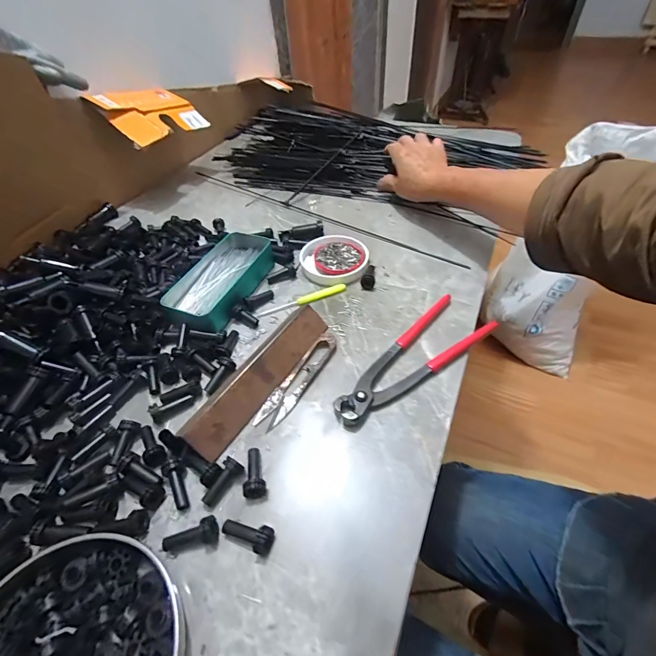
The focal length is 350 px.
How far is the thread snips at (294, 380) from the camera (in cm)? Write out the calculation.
Endpoints: (332, 331), (254, 426)
Real span ≈ 12.2 cm
Span in pixels = √((332 − 254)² + (426 − 331)²) = 123 px
Distance from the camera = focal length × real span ÷ span in pixels = 350 × 12.2 ÷ 123 = 34.7 cm
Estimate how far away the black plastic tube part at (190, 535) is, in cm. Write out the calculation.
Endpoints: (162, 541), (219, 529)
Real span ≈ 4.3 cm
Span in pixels = √((219 − 162)² + (541 − 529)²) = 58 px
Distance from the camera = focal length × real span ÷ span in pixels = 350 × 4.3 ÷ 58 = 25.9 cm
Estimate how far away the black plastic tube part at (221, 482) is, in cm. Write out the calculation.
Endpoints: (238, 462), (203, 503)
Real span ≈ 4.3 cm
Span in pixels = √((238 − 203)² + (503 − 462)²) = 54 px
Distance from the camera = focal length × real span ÷ span in pixels = 350 × 4.3 ÷ 54 = 27.9 cm
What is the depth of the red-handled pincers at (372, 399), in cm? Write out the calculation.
Endpoints: (352, 427), (489, 323)
Real span ≈ 17.2 cm
Span in pixels = √((489 − 352)² + (427 − 323)²) = 172 px
Distance from the camera = focal length × real span ÷ span in pixels = 350 × 17.2 ÷ 172 = 35.0 cm
